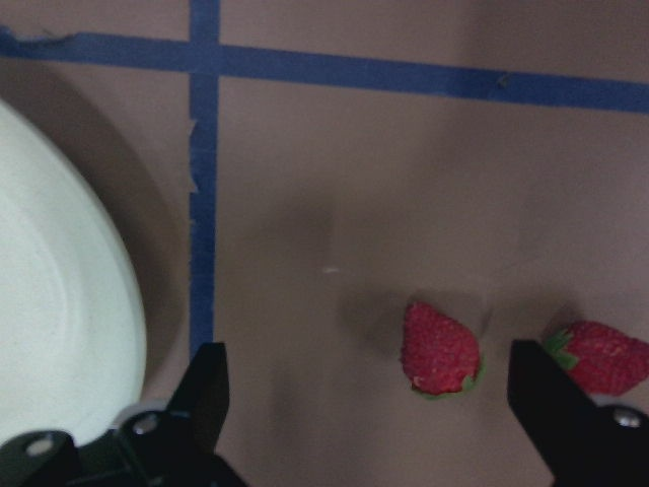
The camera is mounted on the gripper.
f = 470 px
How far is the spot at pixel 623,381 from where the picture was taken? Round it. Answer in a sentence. Seen from the camera, the spot at pixel 623,381 lies at a depth of 7 in.
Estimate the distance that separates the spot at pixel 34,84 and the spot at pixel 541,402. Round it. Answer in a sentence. The straight-line distance between the spot at pixel 34,84 and the spot at pixel 541,402 is 7 in.
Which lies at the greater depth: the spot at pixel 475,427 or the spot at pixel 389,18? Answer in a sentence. Of the spot at pixel 475,427 and the spot at pixel 389,18, the one farther from the camera is the spot at pixel 475,427.
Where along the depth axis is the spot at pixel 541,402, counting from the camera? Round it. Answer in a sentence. Seen from the camera, the spot at pixel 541,402 lies at a depth of 5 in.
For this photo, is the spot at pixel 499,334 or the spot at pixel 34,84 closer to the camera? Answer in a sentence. Weighing the spot at pixel 499,334 against the spot at pixel 34,84 for camera distance, the nearer is the spot at pixel 34,84.
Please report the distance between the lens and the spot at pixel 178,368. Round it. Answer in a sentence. The distance between the lens and the spot at pixel 178,368 is 8 in.
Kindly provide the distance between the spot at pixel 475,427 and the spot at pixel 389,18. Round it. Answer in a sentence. The distance separating the spot at pixel 475,427 and the spot at pixel 389,18 is roughly 7 in.
